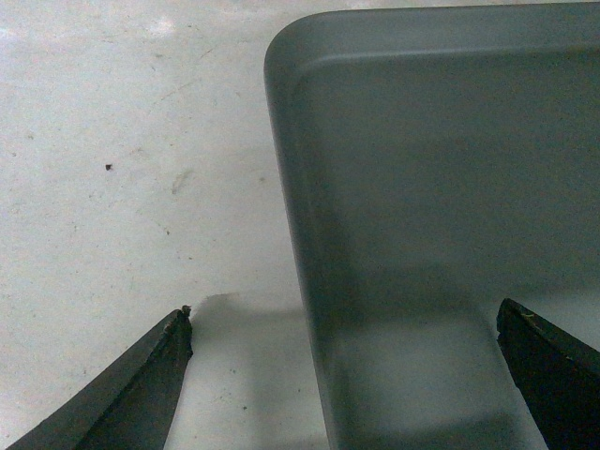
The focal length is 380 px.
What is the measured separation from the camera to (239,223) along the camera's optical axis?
0.127 m

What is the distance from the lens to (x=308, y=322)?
0.353ft

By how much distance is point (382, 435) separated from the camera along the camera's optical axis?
9.5cm

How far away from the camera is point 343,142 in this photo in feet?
0.466

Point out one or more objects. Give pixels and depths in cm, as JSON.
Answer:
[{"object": "shelf", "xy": [121, 187], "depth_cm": 13.1}, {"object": "tray", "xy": [441, 168], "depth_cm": 13.9}]

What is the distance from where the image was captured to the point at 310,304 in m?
0.109

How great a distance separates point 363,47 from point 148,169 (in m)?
0.104

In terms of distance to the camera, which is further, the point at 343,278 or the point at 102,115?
the point at 102,115

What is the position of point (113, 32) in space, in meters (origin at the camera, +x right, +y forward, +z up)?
(-0.089, 0.174, 0.092)

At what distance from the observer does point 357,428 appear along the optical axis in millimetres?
96

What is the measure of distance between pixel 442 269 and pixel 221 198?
0.077 m

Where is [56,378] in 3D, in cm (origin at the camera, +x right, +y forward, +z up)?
(-6.6, 10.0, -3.9)

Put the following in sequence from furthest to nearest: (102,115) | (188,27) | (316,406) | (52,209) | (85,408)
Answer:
(188,27), (102,115), (52,209), (316,406), (85,408)

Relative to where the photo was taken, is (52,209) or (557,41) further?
(557,41)

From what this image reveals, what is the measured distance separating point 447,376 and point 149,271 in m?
0.092

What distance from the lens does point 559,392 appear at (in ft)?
0.266

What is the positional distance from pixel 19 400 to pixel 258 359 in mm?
61

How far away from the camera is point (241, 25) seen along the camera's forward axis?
0.183 m
